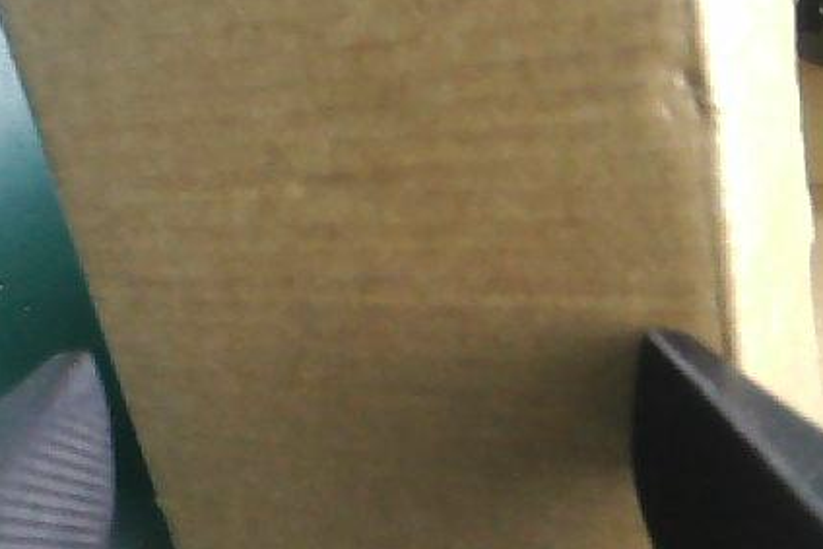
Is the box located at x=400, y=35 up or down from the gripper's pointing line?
Up.
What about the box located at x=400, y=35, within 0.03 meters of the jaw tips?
No.
